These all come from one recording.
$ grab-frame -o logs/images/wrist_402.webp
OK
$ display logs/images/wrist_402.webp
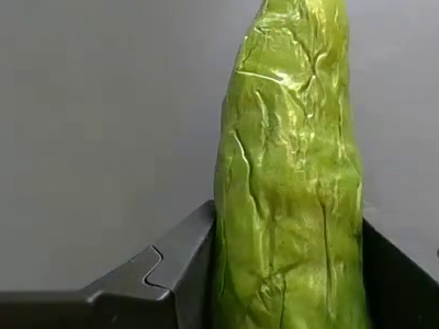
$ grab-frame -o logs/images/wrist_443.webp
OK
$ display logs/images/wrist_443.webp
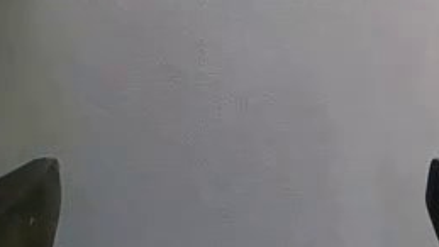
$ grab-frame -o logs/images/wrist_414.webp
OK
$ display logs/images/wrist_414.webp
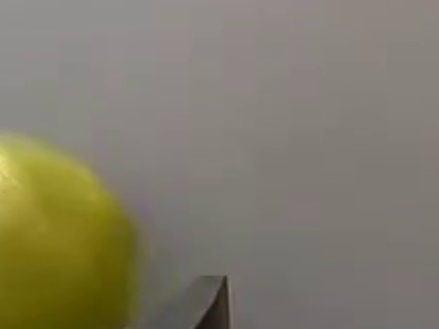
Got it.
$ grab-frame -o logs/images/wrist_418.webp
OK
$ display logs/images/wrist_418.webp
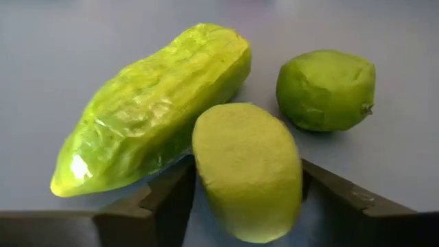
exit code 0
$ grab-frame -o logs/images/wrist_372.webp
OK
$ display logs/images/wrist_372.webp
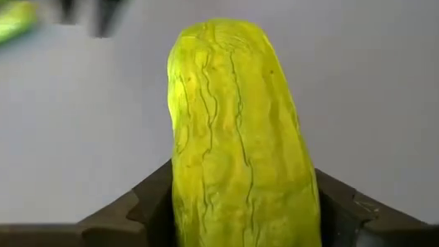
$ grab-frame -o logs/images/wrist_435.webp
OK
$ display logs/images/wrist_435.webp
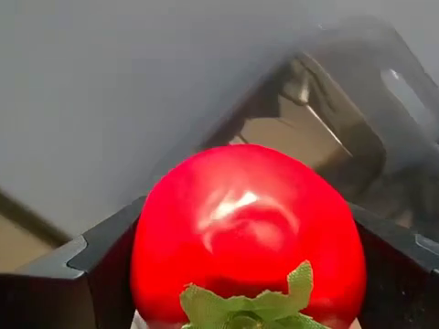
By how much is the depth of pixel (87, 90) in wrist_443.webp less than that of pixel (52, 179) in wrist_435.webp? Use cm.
7.3 cm.

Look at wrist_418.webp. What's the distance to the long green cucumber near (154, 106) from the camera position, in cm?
9.5 cm.

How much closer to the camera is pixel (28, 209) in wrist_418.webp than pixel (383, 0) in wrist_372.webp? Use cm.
15.0 cm.

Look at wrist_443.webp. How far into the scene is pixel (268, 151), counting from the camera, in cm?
14.1 cm.

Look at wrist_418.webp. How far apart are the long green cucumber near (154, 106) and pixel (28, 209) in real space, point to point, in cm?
8.2 cm.

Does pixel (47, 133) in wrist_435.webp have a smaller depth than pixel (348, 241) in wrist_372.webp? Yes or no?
No.

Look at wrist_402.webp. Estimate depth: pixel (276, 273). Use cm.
7.2 cm.

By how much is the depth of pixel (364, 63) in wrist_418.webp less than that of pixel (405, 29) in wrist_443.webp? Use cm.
4.3 cm.

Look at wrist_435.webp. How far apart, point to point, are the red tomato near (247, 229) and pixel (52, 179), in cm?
18.7 cm.

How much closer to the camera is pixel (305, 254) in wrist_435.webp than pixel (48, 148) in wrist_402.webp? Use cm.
9.7 cm.

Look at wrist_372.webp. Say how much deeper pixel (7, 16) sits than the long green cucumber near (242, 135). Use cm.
35.5 cm.

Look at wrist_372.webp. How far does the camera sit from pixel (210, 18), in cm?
32.3 cm.

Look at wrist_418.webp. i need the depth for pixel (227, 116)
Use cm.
10.0 cm.

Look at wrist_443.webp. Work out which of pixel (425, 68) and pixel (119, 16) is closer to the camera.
Pixel (119, 16).

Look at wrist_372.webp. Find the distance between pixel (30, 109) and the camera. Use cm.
37.4 cm.

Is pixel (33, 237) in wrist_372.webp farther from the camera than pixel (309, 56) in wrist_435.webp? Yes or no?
No.

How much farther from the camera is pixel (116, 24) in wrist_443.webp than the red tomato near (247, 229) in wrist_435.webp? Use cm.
7.3 cm.

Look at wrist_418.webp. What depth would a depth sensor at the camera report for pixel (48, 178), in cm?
11.7 cm.

